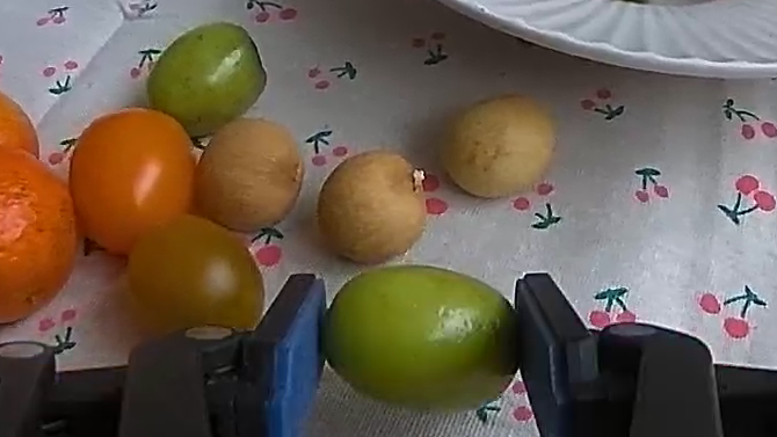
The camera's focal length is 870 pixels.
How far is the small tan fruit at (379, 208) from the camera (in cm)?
20.0
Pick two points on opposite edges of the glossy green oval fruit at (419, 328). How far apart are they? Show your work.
True size: about 2.4 cm
Endpoints: (419, 266), (419, 408)
Apparent size = 408 - 266 = 142 px
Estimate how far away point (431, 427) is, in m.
0.17
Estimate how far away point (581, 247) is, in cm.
20.1
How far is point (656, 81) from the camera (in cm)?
24.3
